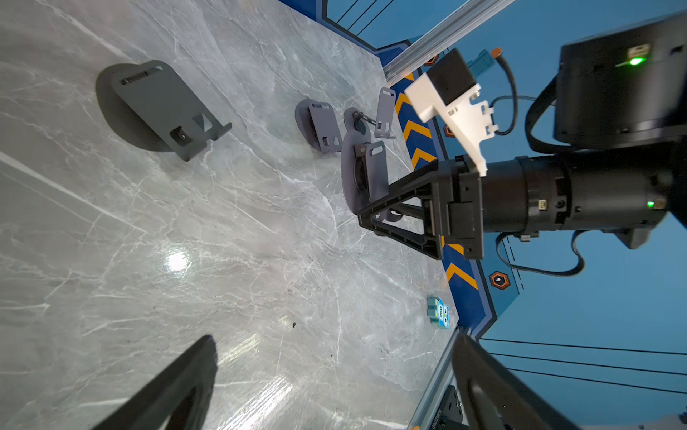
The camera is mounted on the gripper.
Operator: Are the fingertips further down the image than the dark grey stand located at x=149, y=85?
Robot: yes
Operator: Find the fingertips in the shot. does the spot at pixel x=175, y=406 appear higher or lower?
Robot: lower
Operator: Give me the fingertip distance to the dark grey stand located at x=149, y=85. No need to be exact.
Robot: about 10 in
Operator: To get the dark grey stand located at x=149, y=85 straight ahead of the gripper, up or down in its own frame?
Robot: up
